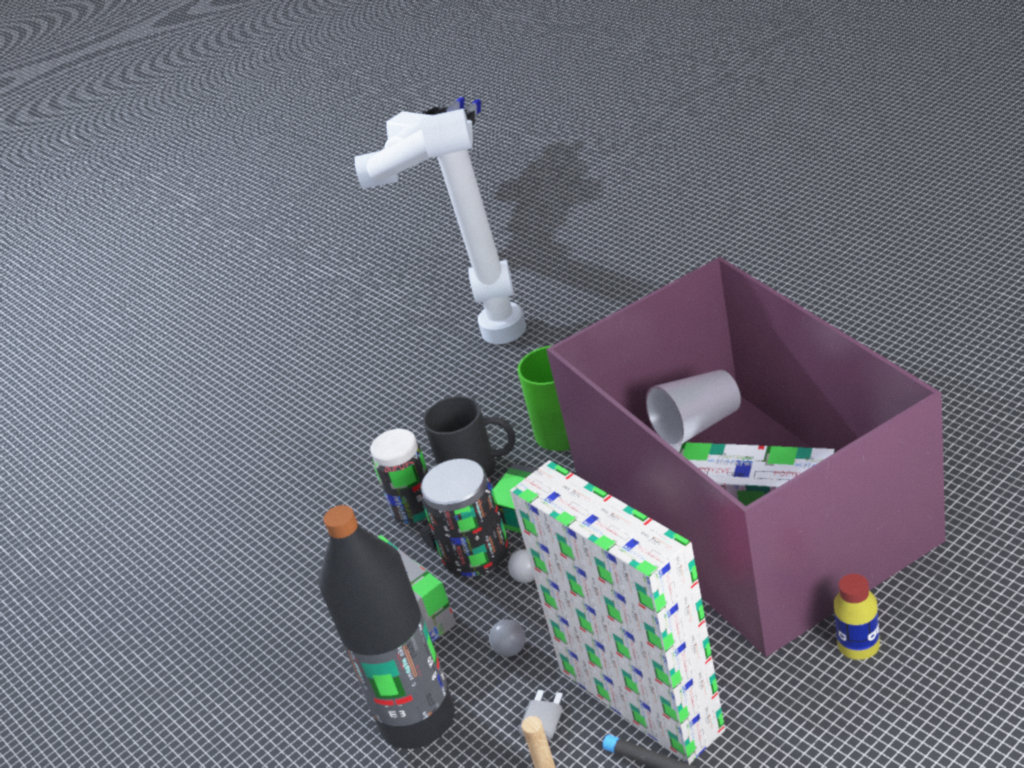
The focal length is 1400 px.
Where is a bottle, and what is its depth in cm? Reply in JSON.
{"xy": [856, 618], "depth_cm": 144.9}
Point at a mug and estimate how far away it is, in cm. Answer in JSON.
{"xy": [466, 438], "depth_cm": 179.0}
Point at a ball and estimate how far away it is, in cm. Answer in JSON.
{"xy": [520, 567], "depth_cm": 165.5}
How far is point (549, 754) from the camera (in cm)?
143.1
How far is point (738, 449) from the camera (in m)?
1.672
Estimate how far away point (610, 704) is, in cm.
150.2
